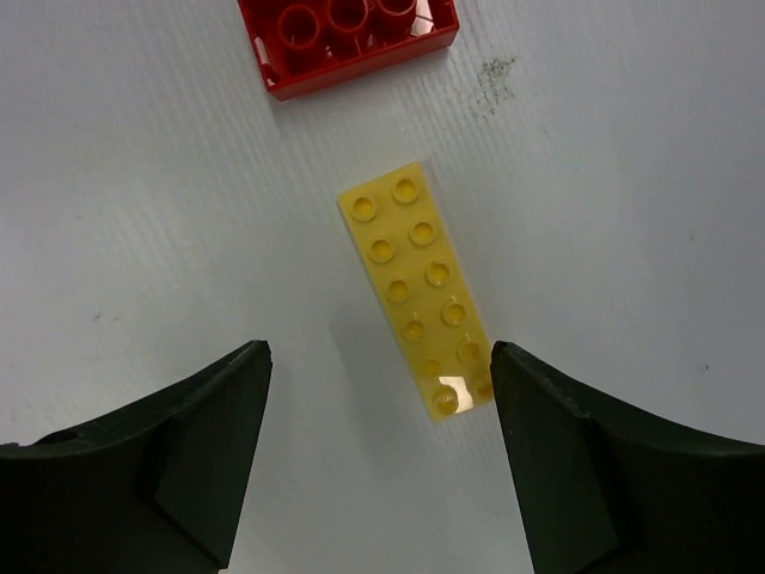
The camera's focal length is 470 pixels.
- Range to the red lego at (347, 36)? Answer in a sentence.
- The camera's distance to the red lego at (347, 36) comes out to 14.6 cm.
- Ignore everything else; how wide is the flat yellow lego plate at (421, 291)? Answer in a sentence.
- The flat yellow lego plate at (421, 291) measures 3.1 cm across.
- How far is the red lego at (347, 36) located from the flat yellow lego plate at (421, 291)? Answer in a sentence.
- distance from the red lego at (347, 36) to the flat yellow lego plate at (421, 291) is roughly 8.8 cm
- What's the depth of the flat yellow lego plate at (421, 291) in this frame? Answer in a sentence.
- From the viewpoint of this photo, the flat yellow lego plate at (421, 291) is 17.4 cm away.
